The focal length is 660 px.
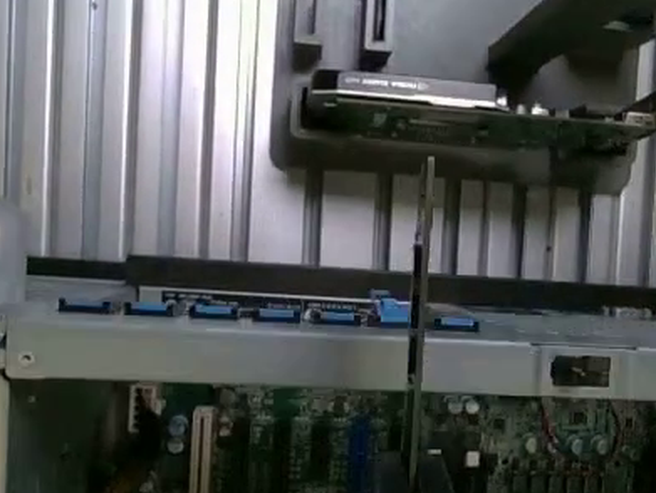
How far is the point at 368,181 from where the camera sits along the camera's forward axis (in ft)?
1.211

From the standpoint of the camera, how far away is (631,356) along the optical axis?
8.06 inches

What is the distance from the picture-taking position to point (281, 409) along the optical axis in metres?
0.346

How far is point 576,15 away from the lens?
0.898ft

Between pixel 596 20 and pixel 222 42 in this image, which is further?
pixel 222 42

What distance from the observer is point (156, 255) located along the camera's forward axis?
0.348m

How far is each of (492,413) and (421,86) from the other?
0.584 ft

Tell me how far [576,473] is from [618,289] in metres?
0.106

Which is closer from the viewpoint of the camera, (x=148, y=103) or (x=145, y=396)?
(x=145, y=396)

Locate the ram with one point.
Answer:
[421,309]

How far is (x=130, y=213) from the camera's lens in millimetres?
356

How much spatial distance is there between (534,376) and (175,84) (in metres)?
0.249

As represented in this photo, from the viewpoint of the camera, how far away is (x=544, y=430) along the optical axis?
0.355 meters

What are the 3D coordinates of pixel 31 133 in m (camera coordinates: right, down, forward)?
(-0.154, -0.059, 0.351)

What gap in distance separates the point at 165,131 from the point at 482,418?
0.230m

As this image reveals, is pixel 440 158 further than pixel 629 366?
Yes

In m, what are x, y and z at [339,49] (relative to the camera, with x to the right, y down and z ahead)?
(0.007, -0.107, 0.365)

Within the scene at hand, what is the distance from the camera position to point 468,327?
8.61 inches
